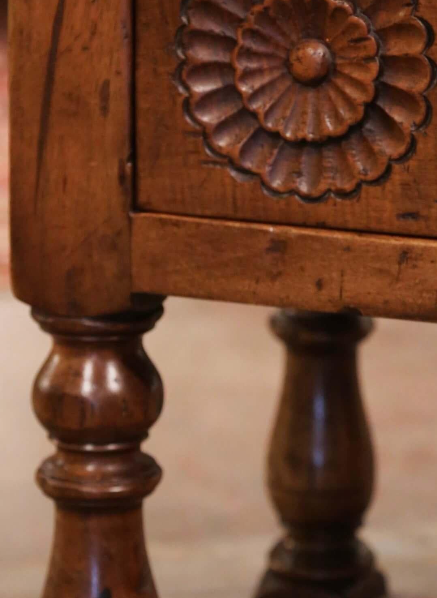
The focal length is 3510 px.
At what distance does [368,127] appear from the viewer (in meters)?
1.82

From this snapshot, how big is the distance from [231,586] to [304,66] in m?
1.72

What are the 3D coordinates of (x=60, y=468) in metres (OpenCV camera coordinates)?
(-0.09, 0.10, 2.04)

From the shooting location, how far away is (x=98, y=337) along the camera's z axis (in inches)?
79.0

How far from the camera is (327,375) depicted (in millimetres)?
2767

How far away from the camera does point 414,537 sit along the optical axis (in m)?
3.67

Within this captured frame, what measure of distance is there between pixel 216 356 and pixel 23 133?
8.95ft

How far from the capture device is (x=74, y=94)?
1.92 metres

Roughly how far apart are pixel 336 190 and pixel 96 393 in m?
0.23

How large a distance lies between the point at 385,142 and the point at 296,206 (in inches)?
2.9

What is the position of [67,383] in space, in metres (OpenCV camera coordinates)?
(-0.09, 0.05, 2.01)

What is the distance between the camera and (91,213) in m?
1.95

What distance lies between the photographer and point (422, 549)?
362 centimetres

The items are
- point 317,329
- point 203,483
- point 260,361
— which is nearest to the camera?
point 317,329

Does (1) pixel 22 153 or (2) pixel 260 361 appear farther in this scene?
(2) pixel 260 361

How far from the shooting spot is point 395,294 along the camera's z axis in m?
1.84

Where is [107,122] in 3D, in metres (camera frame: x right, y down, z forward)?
(-0.06, -0.10, 1.91)

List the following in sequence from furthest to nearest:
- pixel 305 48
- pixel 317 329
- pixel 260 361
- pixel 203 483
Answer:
pixel 260 361, pixel 203 483, pixel 317 329, pixel 305 48

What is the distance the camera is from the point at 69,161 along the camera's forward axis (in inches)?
76.6

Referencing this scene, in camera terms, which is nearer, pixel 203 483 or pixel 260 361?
pixel 203 483

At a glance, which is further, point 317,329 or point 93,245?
point 317,329

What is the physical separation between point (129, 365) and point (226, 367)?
8.47 feet

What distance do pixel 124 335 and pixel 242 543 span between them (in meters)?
1.65
